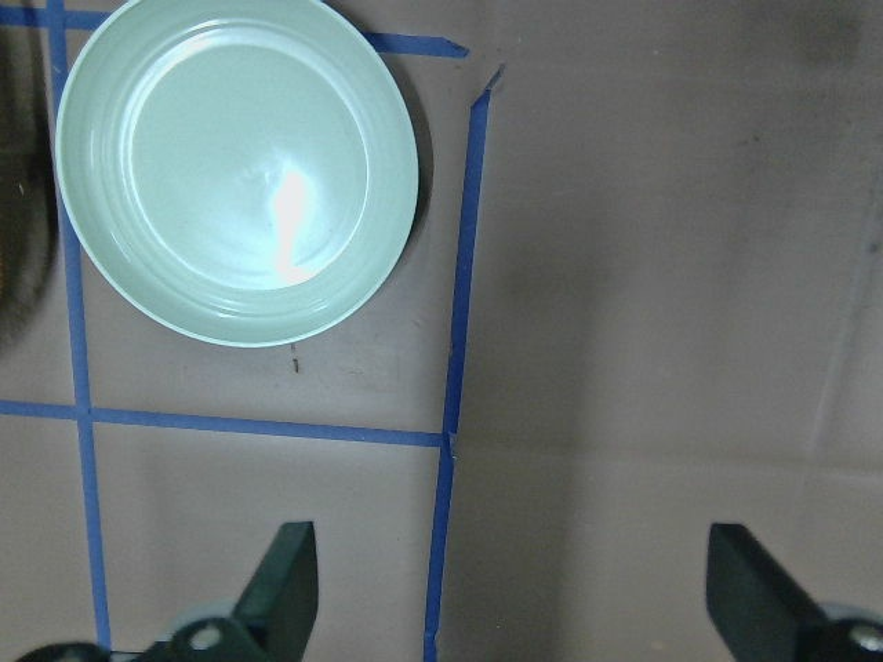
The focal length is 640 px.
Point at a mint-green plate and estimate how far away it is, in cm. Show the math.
Pixel: (237, 152)
Endpoints: (58, 173), (417, 173)
Span in pixels = 417 - 58 = 359 px
Actual span: about 19.9 cm
Depth = focal length * actual span / span in pixels = 640 * 19.9 / 359 = 35.5 cm
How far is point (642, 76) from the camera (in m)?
0.36
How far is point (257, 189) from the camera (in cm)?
37.5
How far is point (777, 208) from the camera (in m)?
0.38
